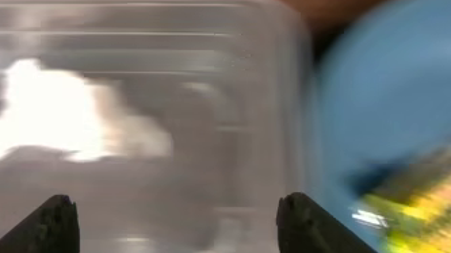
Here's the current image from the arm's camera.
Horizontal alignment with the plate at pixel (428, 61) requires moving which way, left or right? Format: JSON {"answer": "right"}
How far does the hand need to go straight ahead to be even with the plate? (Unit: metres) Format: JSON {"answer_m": 0.169}
